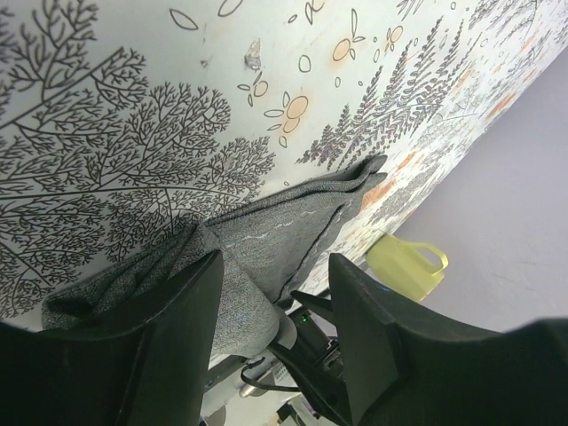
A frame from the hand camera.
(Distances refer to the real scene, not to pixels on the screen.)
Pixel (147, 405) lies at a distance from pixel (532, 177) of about 669 mm.
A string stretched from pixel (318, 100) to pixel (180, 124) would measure 60 mm.
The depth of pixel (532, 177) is 561 mm.
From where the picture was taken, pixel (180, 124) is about 93 mm away.
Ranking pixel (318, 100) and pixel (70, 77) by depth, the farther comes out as pixel (318, 100).
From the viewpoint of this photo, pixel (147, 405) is 69 mm away.
